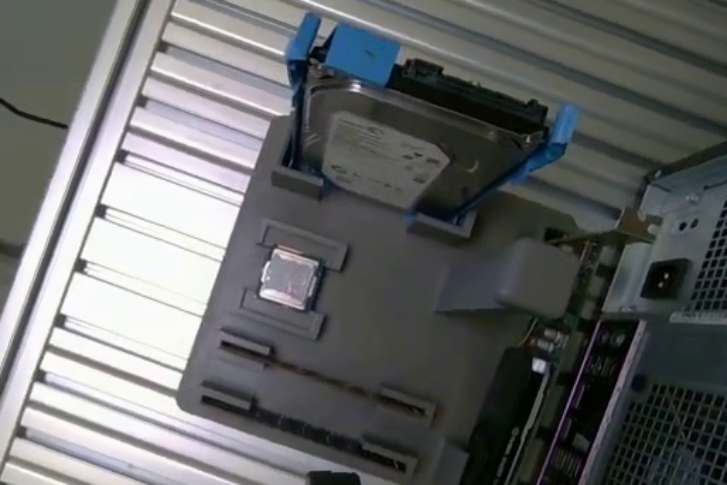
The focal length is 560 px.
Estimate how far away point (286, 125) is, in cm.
37.0
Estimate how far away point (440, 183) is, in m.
0.293
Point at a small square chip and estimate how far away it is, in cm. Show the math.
Location: (290, 275)
Endpoints: (263, 270), (316, 287)
Size in the image = √((316 - 263)² + (287 - 270)²) = 56 px
Real size ≈ 3.5 cm
Distance from the camera = focal length × real size / size in the image = 560 × 3.5 / 56 = 35.0 cm
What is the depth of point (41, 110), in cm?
117.1
